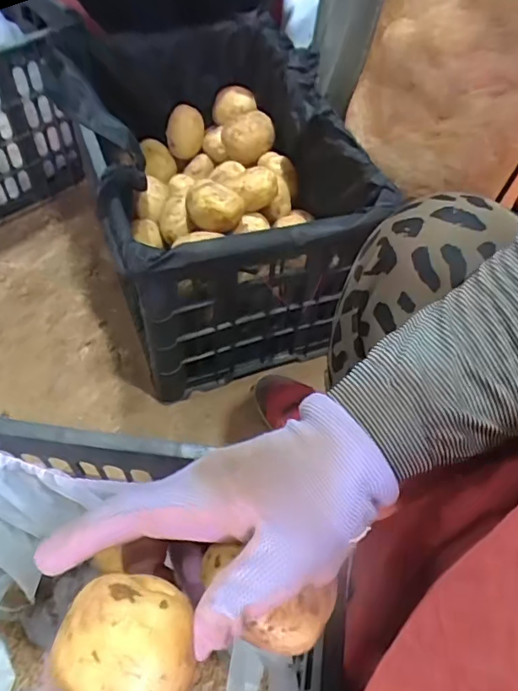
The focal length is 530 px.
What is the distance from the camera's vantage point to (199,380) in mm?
777

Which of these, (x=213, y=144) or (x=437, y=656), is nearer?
(x=437, y=656)

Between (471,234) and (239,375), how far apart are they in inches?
19.41

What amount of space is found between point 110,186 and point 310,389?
38.4 cm

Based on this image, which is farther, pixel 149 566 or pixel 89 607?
pixel 149 566

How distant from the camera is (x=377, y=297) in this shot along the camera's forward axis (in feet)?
1.244

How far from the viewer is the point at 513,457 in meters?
0.311

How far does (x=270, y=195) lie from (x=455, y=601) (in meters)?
0.580

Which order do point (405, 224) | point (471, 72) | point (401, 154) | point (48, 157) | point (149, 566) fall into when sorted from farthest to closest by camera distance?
point (48, 157) > point (401, 154) > point (471, 72) > point (405, 224) > point (149, 566)

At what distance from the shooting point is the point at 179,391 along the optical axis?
0.785 metres

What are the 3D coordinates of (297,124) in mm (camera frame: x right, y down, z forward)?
(55, -311, 758)

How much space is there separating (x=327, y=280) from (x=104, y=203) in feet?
0.953

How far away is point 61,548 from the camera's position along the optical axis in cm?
23.0

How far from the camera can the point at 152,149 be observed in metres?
0.888

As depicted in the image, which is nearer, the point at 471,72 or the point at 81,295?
the point at 471,72

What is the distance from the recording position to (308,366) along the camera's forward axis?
811 mm

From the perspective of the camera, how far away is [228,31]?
2.657ft

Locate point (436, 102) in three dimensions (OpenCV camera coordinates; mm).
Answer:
(199, -271, 597)

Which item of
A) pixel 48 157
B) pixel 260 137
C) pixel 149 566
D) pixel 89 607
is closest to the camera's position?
pixel 89 607

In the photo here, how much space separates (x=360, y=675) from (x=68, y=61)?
2.609 ft

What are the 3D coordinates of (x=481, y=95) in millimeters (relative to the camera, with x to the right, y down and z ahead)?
(241, -270, 578)

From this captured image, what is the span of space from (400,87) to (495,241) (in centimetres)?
35.9

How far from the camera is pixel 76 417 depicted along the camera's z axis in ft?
2.510
